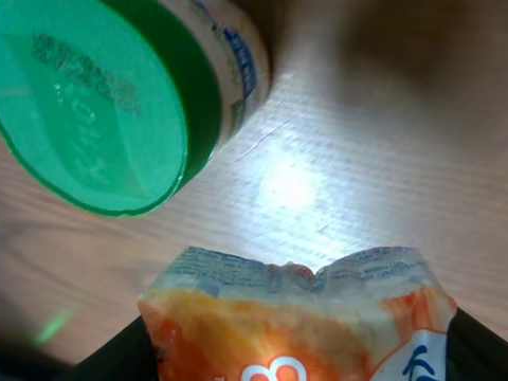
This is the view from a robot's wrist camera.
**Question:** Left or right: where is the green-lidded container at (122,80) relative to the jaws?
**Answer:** Going by the photo, left.

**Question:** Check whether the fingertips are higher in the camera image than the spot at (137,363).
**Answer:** Yes.

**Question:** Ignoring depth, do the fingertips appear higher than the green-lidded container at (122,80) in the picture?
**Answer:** No.

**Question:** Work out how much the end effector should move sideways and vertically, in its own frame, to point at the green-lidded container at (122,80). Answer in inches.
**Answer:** It's 1.7 in left and 2.4 in up in the gripper's frame.

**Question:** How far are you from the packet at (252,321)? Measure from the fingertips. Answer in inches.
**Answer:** It's 1.1 in.

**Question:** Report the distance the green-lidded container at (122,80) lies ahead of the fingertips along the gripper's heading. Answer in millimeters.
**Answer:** 21 mm along the approach axis.

